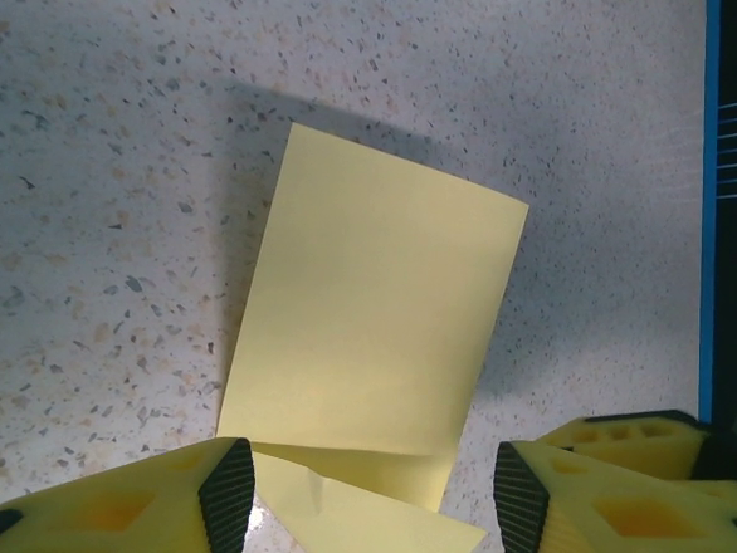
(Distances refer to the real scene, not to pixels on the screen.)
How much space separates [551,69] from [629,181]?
0.14 m

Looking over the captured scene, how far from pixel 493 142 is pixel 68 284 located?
20.4 cm

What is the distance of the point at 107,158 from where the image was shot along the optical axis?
12.8cm

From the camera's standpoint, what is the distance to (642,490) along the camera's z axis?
0.224 feet

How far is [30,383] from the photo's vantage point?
0.12 metres

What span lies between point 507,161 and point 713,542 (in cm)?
22.7

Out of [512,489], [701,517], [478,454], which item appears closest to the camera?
[701,517]

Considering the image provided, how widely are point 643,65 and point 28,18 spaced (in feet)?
1.42

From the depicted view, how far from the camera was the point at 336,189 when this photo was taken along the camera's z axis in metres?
0.15

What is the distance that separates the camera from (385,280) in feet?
0.52

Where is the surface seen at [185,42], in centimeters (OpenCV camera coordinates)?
(-5.3, -6.8, 14.2)

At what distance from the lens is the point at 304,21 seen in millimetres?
171

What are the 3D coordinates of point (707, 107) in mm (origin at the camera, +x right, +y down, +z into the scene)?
(398, -198, 573)

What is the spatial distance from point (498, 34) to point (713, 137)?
492 millimetres

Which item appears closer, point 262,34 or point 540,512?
point 540,512

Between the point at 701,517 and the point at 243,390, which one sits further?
the point at 243,390

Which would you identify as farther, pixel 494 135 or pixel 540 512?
pixel 494 135

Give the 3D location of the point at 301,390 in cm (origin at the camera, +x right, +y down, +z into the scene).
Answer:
(-2.2, 3.7, 15.7)

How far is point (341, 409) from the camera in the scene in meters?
0.16

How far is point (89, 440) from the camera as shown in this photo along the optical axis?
0.13 m

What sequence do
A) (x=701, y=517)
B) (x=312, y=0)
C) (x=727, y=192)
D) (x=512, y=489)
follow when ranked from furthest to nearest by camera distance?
(x=727, y=192), (x=312, y=0), (x=512, y=489), (x=701, y=517)

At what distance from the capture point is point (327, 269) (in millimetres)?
151

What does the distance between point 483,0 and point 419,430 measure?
8.24 inches
